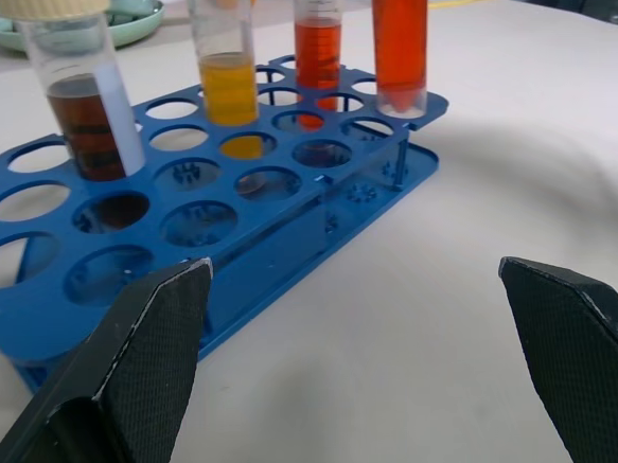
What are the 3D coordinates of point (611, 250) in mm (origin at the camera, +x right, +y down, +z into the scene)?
(155, 10, 210)

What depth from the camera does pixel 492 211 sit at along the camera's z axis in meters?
0.236

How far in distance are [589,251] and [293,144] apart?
16.1cm

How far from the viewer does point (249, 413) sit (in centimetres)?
14.6

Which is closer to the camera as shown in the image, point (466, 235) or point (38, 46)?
point (38, 46)

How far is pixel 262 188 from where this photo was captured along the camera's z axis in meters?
0.194

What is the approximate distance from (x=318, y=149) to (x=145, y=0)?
0.400 meters

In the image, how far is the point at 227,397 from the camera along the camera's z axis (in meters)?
0.150

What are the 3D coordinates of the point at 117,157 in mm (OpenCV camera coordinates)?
(-85, -33, 187)

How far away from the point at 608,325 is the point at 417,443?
0.091 metres

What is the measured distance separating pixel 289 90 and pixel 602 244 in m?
0.200

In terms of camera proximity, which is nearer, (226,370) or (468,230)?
(226,370)

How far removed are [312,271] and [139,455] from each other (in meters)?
0.141

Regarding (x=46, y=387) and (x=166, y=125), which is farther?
(x=166, y=125)

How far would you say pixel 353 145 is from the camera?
207 millimetres

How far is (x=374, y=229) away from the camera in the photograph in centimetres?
22.6

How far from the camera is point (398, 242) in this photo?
218mm

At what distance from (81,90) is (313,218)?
10.6 centimetres

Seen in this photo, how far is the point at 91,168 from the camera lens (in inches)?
7.38

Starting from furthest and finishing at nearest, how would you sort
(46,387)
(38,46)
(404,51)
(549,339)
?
(404,51), (38,46), (549,339), (46,387)

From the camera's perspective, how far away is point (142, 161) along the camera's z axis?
199 mm

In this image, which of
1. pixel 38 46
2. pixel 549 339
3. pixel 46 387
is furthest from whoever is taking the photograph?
pixel 38 46

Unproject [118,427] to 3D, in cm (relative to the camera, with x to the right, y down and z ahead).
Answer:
(-2.7, 2.8, 5.9)
